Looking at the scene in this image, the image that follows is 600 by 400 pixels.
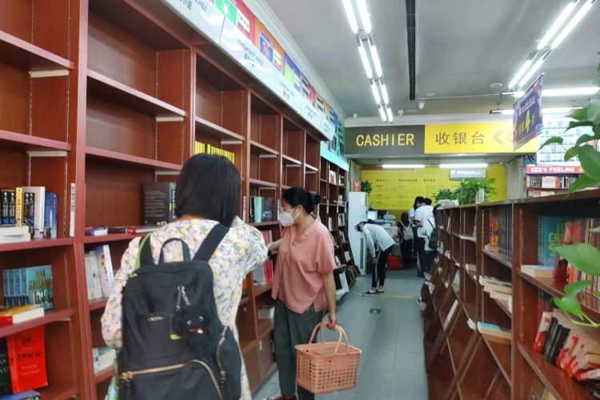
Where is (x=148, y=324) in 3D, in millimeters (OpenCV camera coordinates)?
(-449, 368, 1234)

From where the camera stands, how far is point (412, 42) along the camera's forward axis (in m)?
5.32

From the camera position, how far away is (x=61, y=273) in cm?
177

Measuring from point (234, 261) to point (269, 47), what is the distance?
11.9 ft

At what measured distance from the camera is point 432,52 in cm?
579

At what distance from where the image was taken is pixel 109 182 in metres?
2.38

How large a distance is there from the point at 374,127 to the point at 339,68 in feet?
8.06

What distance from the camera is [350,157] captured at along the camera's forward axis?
30.3 feet

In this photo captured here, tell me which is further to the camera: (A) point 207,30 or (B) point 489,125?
(B) point 489,125

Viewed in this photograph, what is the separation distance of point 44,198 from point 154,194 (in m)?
0.87

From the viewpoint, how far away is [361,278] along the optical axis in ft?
29.8

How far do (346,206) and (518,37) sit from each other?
496 cm

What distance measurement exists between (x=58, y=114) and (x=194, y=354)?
3.98ft

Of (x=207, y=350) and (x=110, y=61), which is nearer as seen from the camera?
(x=207, y=350)

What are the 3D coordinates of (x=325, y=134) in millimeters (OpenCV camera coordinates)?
(352, -910, 5820)

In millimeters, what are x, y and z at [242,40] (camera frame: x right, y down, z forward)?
(-420, -1155, 3018)

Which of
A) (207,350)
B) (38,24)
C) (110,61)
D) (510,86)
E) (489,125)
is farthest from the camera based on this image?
(489,125)

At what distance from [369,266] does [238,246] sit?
8.93 meters

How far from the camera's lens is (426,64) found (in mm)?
6242

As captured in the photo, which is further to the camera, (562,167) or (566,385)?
(562,167)

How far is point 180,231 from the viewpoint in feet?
4.54

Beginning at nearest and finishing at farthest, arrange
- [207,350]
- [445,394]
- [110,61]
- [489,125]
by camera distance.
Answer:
[207,350]
[110,61]
[445,394]
[489,125]

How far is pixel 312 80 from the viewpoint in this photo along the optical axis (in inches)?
262
